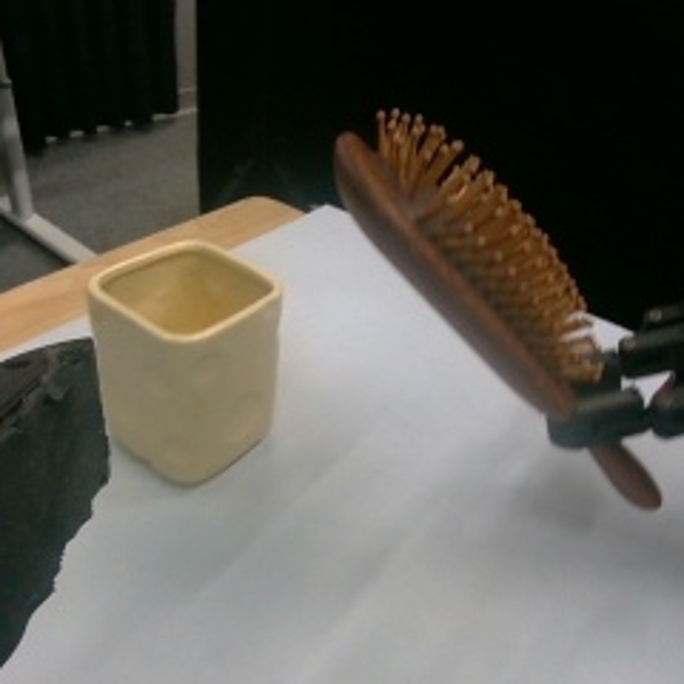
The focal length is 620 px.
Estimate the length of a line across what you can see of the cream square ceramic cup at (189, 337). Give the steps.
Actual size ≈ 13.5 cm
Edge pixels: (176, 247), (211, 478)
Size in the image = √((211 - 176)² + (478 - 247)²) = 234 px
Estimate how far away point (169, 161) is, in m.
2.256
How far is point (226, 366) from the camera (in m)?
0.317
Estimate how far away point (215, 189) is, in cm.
163.8
